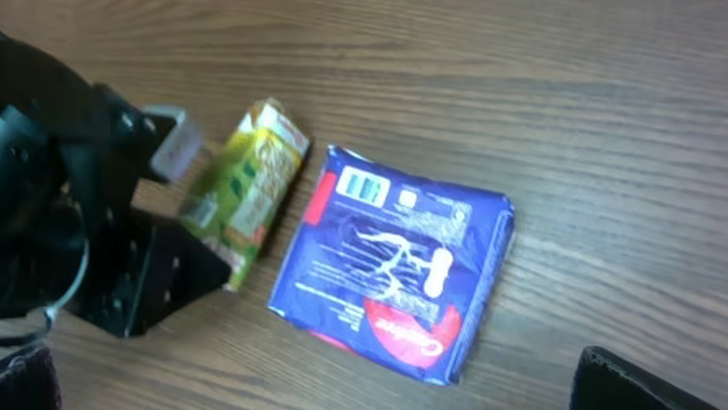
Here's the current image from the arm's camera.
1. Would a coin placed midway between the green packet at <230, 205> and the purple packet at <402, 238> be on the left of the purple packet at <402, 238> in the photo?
Yes
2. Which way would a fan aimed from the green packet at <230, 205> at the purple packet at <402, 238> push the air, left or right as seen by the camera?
Right
